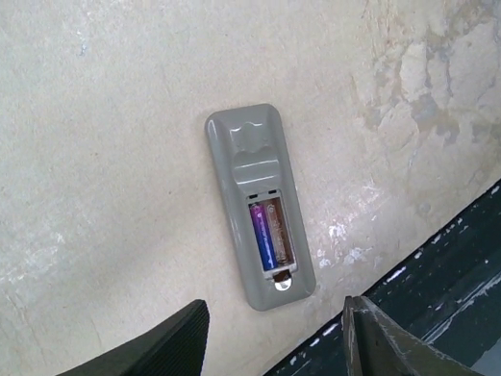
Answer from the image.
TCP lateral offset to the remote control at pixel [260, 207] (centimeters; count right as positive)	-2
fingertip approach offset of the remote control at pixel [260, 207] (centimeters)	11
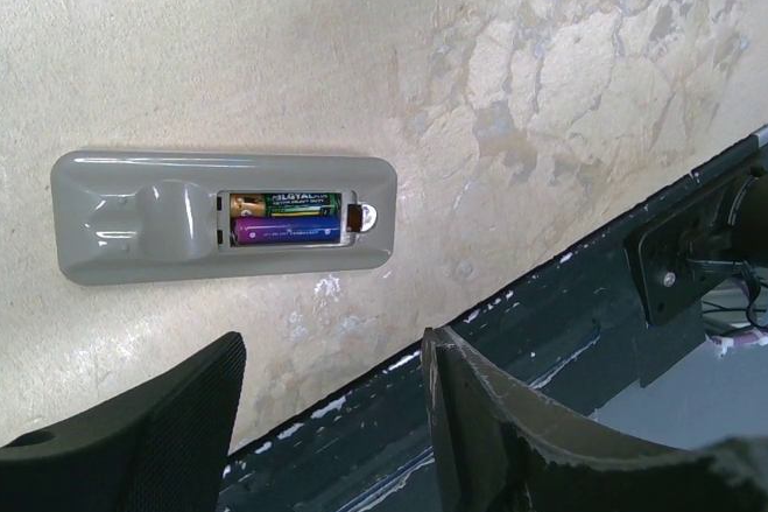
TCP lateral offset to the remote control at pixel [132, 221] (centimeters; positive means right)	-8
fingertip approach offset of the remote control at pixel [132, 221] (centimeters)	5
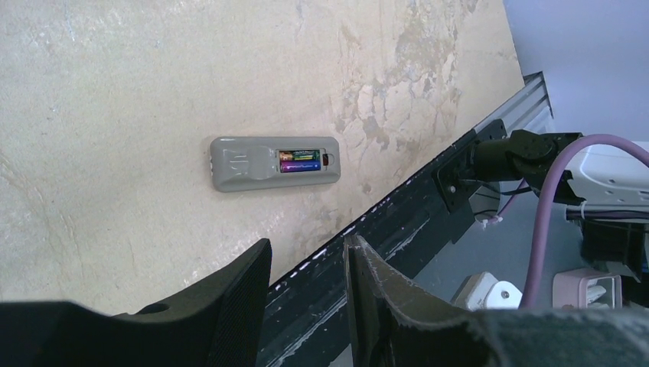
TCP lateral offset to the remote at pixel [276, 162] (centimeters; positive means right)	-4
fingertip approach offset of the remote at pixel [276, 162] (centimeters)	14
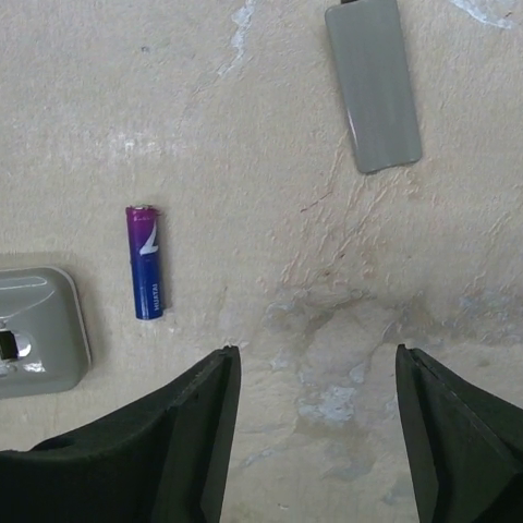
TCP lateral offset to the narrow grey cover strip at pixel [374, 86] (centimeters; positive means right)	+2
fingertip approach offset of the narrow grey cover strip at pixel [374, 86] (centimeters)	7
